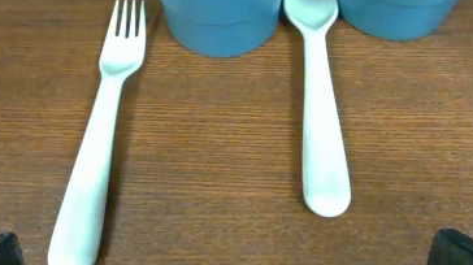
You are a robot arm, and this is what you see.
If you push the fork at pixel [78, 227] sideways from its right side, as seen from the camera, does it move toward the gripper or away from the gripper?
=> Away from the gripper.
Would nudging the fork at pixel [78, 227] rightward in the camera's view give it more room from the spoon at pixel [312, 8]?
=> No.
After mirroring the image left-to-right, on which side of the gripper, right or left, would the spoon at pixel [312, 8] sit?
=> Left.
